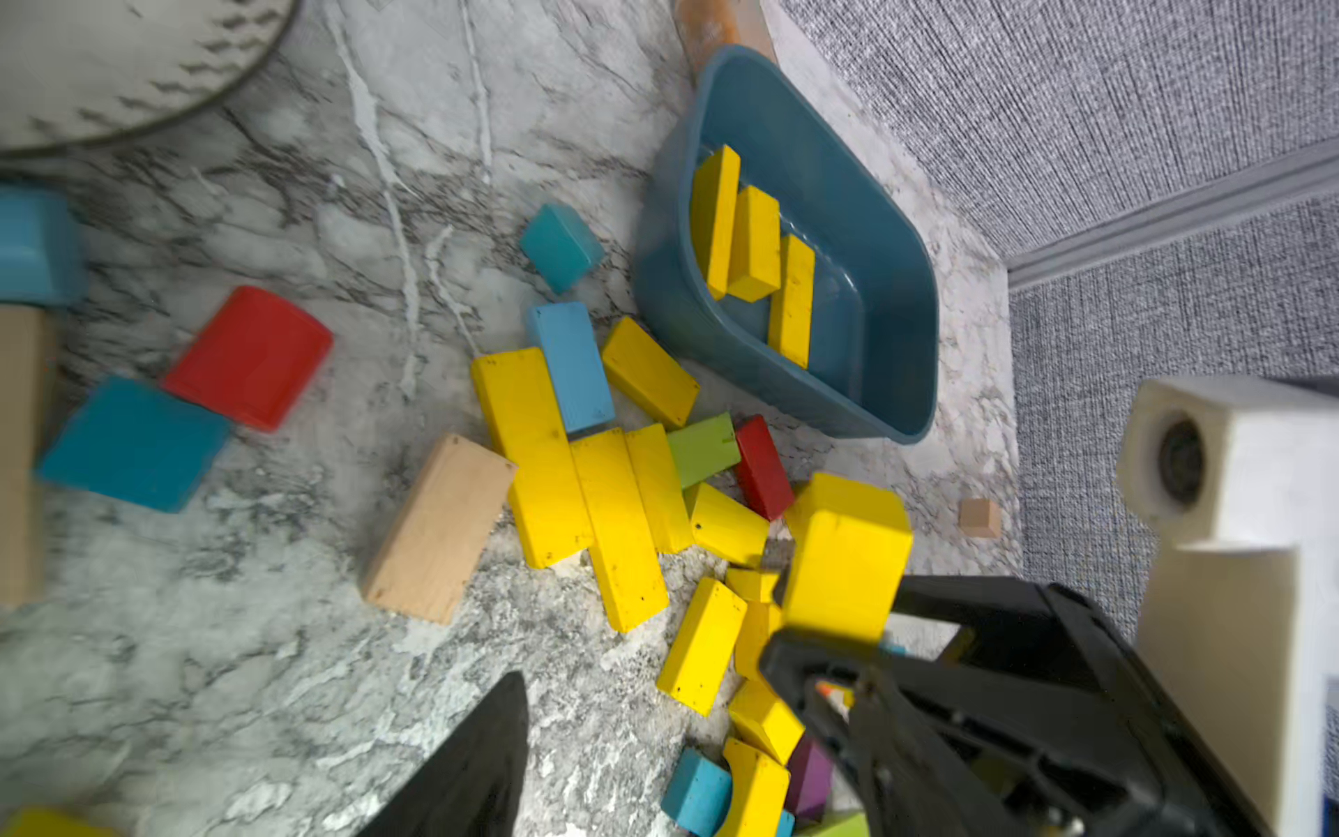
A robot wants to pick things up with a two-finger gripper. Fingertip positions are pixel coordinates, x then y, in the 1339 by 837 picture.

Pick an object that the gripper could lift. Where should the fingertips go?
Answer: [[363, 496], [498, 547]]

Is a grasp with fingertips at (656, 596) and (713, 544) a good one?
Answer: No

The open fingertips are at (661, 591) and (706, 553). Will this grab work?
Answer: No

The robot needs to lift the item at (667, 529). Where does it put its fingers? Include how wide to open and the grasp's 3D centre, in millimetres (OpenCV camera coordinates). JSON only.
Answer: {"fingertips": [[625, 502], [682, 475]], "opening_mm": 37, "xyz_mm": [-14, 29, 236]}

